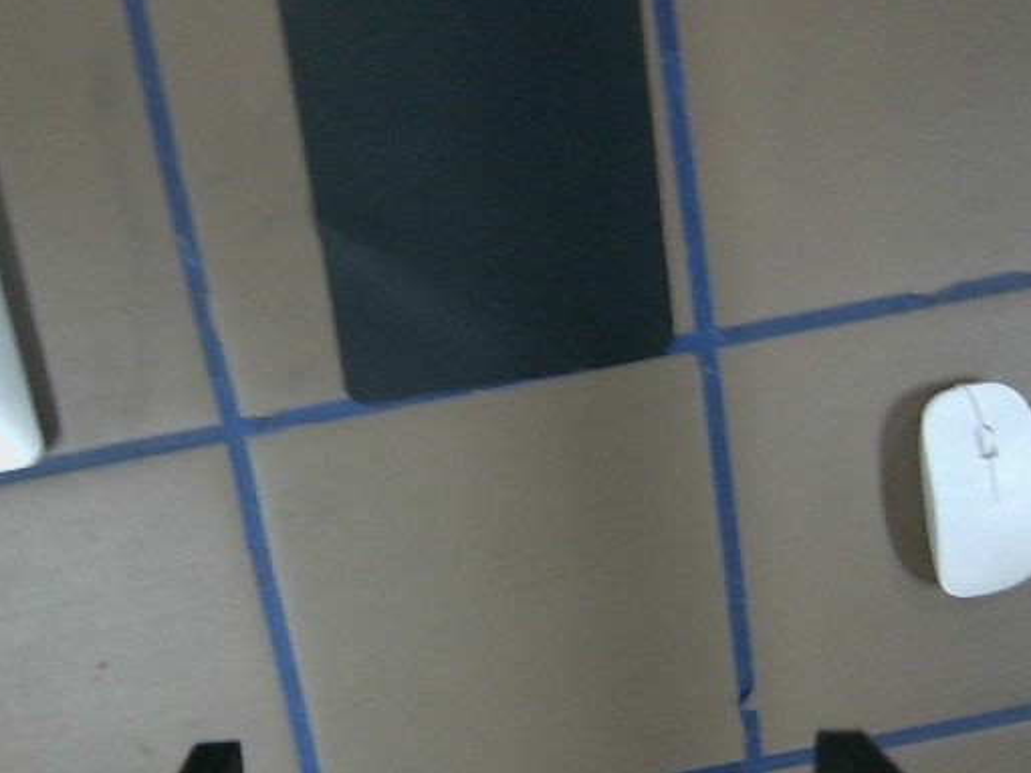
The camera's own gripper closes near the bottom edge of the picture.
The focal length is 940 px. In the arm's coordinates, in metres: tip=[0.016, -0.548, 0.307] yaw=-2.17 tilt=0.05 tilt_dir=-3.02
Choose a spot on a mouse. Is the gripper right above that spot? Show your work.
Mouse: pixel (985, 481)
Going straight down, the gripper lands at: (460, 445)
Gap right in the picture: about 0.259 m
Gap up in the picture: about -0.023 m
Picture right, in the arm's axes = (cos(yaw), sin(yaw)) = (cos(-2.17), sin(-2.17)) = (-0.564, -0.826)
Picture up, in the arm's axes = (-sin(yaw), cos(yaw)) = (0.826, -0.564)
Move = gap right * picture right + gap up * picture up = 0.259 * (-0.564, -0.826) + (-0.023) * (0.826, -0.564) = (-0.165, -0.201) m
Target = tip + move = (0.016, -0.548) + (-0.165, -0.201) = (-0.149, -0.749) m
Length of the move = sqrt((-0.165)^2 + (-0.201)^2) = 0.260 m
Lined up (within 0.02 m)? 0.260 >= 0.02, so no
